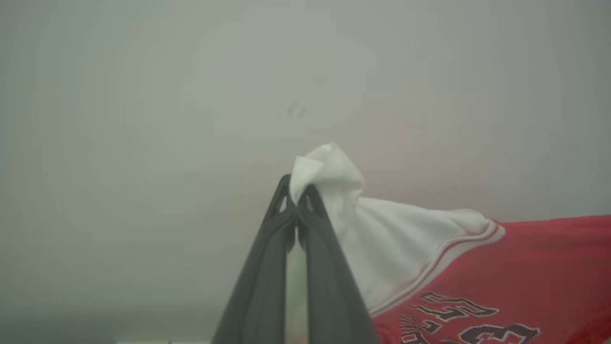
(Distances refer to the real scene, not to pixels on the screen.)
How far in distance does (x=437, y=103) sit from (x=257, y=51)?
202 millimetres

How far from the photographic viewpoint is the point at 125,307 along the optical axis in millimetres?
338

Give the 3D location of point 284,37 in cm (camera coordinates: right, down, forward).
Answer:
(-1.9, -12.4, 23.2)

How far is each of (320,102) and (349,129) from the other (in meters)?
0.044

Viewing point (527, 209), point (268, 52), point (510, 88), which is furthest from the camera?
point (527, 209)

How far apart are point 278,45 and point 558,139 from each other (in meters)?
0.370

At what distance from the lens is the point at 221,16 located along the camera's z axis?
0.726 feet

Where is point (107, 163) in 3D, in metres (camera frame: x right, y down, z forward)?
(-0.222, 0.001, 0.259)

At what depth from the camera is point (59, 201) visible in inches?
10.85

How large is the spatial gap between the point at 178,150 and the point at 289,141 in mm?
123

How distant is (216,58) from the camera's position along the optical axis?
0.226 metres

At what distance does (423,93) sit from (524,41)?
5.89 inches

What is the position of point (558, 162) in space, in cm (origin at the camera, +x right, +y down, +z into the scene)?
(34.7, 0.1, 30.3)

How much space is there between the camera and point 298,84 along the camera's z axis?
239 millimetres

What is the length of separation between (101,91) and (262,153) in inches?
6.74

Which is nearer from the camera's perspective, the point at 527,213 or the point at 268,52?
the point at 268,52

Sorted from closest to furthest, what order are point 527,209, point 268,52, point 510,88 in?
point 268,52 < point 510,88 < point 527,209

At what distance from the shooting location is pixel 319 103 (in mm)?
248

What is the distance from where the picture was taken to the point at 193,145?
25.7cm

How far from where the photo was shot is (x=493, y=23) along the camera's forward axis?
0.264 meters

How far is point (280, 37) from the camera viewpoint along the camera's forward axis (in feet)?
0.760

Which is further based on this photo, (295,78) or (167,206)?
(167,206)
